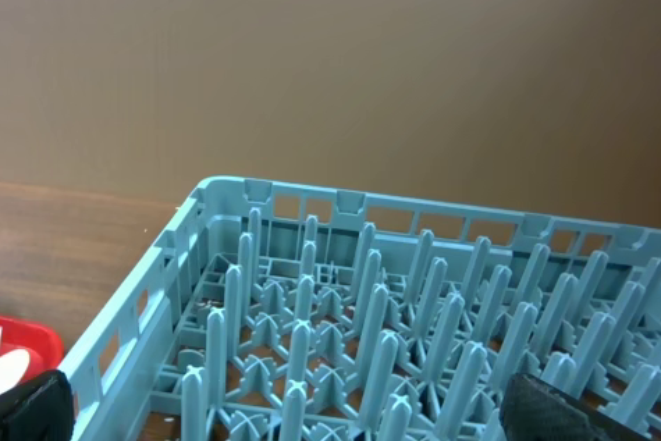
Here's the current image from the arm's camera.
Operator: Along the approach direction, how far must the gripper still advance to reach the red tray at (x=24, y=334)?
a) 29.6 cm
b) 21.1 cm
c) 41.6 cm
Robot: b)
Operator: left or right to line up w/ the red tray?
a) right
b) left
Robot: b)
